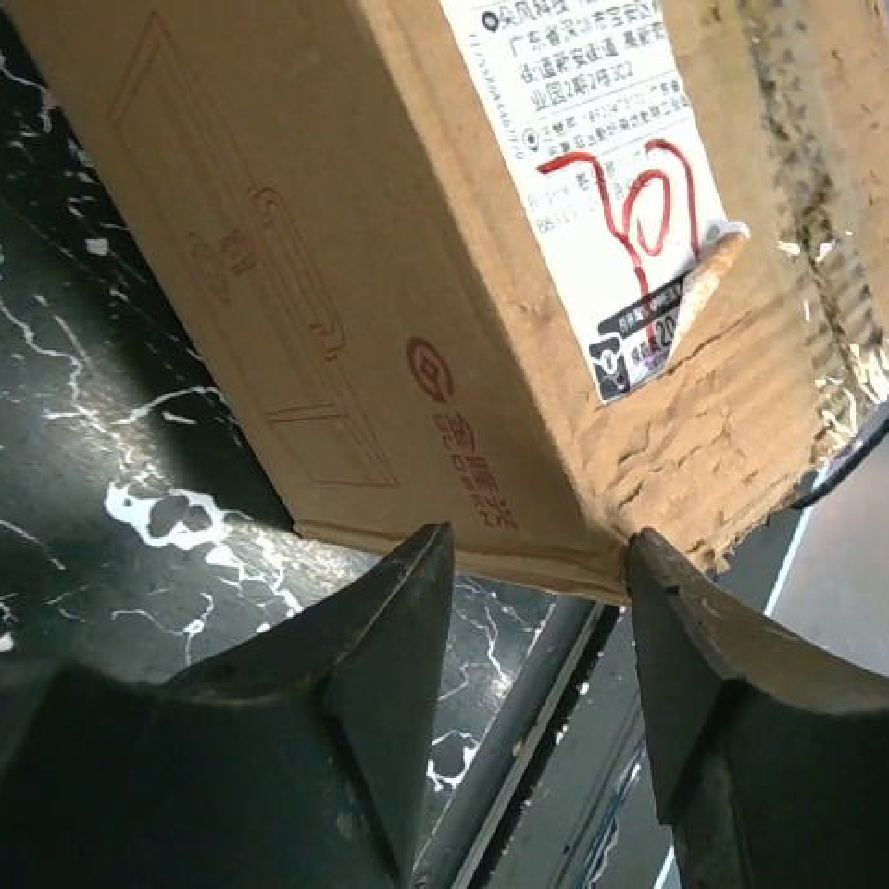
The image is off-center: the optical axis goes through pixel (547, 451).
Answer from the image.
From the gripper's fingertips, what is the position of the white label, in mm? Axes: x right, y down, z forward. 8, -88, -13
